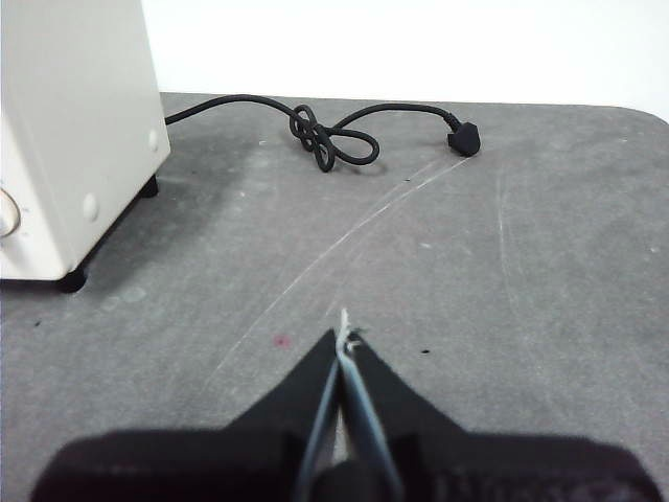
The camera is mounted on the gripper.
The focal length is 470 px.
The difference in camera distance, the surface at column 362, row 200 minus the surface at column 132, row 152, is 7.2 cm.
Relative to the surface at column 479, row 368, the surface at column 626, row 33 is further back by 34.1 cm.
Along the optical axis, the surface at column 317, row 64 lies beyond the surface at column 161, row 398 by 42.2 cm.
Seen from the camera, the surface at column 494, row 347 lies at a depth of 28.5 cm.
